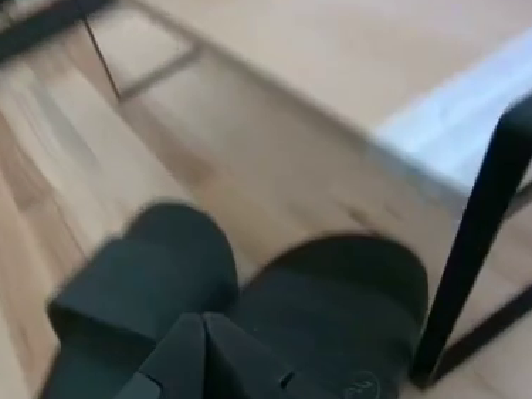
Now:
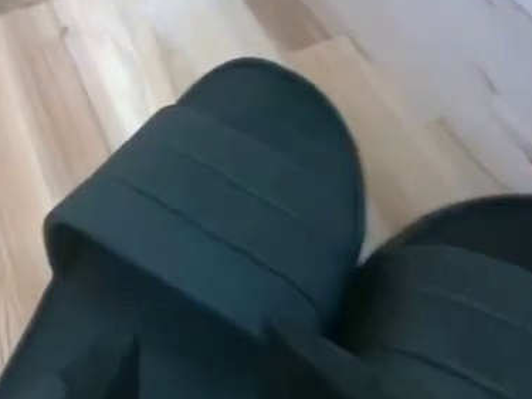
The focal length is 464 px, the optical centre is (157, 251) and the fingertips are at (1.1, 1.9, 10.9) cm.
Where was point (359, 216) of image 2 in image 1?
[233, 266]
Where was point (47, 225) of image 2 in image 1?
[50, 309]
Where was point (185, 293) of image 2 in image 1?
[131, 331]
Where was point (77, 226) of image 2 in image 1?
[66, 306]
